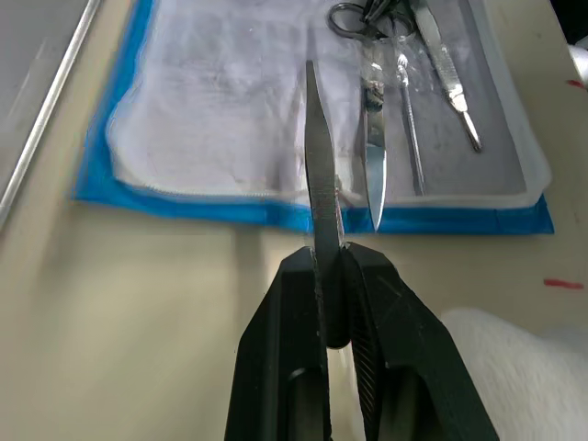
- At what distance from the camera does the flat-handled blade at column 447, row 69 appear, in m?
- Its depth is about 0.178 meters.
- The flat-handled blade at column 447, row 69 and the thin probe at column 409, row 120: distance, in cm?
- That's roughly 4.0 centimeters.
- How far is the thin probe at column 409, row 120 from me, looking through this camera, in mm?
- I'd say 164 millimeters.
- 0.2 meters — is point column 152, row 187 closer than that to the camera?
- Yes.
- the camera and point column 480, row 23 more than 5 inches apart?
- Yes.
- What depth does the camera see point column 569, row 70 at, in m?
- About 0.189 meters from the camera.
